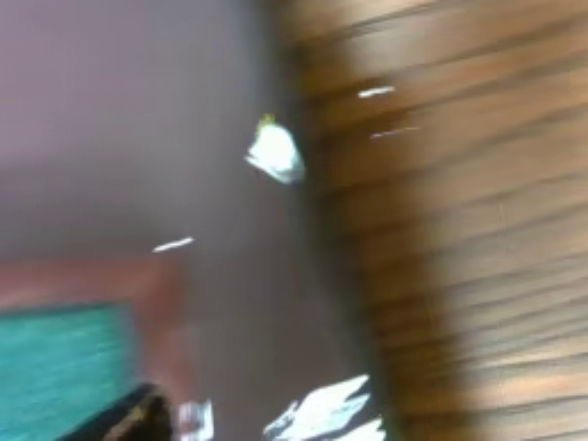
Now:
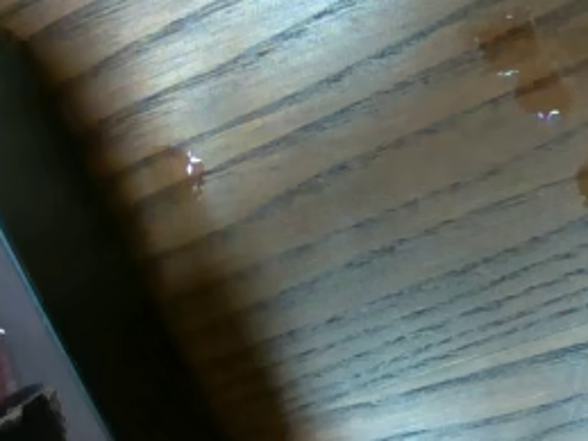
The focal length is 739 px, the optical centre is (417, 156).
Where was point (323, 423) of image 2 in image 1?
[486, 379]
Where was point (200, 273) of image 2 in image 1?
[388, 212]
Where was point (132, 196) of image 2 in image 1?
[331, 123]
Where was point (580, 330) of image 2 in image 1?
out of view
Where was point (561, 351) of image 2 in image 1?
out of view
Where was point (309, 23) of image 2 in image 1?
out of view
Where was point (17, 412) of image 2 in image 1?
on the gripper
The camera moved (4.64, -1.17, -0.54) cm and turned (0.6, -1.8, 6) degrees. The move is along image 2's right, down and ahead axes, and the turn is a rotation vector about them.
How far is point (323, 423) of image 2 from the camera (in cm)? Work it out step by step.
Match in image 1: (486, 379)
Lens distortion: small
Corrected for the turn = (486, 379) rotated by (-0.6, 1.8, -6) degrees = (533, 379)
Parallax in x = 533 − 323 = 210 px
Pixels from centre = 533 − 417 = 116 px
Depth = (focal length × move right − pixels from centre × move ahead) ÷ parallax = (739 × 4.64 − 116 × (-0.54)) ÷ 210 = (3428.96 − (-62.64)) ÷ 210 = 3491.6 ÷ 210 = 16.6 cm
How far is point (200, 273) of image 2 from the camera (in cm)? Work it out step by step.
Match in image 1: (388, 212)
Lens distortion: small
Corrected for the turn = (388, 212) rotated by (-0.6, 1.8, -6) degrees = (418, 221)
Parallax in x = 418 − 200 = 218 px
Pixels from centre = 418 − 417 = 1 px
Depth = (focal length × move right − pixels from centre × move ahead) ÷ parallax = (739 × 4.64 − 1 × (-0.54)) ÷ 218 = (3428.96 − (-0.54)) ÷ 218 = 3429.5 ÷ 218 = 15.7 cm
